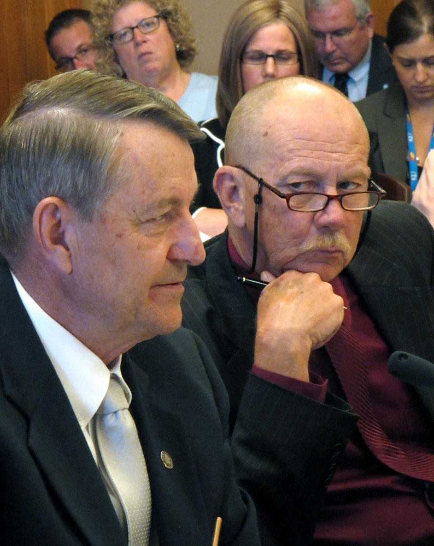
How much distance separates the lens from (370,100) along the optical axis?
6805 millimetres

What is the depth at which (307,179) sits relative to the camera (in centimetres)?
325

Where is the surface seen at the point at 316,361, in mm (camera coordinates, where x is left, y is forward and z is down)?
(-229, 3385, 205)

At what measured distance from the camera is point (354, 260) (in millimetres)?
3811

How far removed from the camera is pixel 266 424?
9.20 feet

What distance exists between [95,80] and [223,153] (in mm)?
3251

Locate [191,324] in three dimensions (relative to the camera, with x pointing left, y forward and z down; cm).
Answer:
(6, 324, 11)

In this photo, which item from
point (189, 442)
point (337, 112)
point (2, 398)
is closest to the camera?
point (2, 398)

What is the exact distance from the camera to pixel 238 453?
2.83 metres

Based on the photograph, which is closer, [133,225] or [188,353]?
[133,225]

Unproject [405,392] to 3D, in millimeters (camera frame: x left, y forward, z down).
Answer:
(-450, 3490, 286)

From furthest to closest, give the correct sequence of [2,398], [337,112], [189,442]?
[337,112], [189,442], [2,398]

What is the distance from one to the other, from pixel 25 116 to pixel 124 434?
49 centimetres

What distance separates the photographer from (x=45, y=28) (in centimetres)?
848

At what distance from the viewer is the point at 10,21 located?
7.77 metres

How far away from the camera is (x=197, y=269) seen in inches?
143

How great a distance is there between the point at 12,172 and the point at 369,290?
5.74 feet

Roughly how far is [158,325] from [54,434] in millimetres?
326

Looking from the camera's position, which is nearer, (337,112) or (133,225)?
(133,225)

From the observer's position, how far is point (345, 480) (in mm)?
3213

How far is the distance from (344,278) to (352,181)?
1.63 feet

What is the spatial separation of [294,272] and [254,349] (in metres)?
0.33

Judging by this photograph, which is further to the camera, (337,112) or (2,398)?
(337,112)
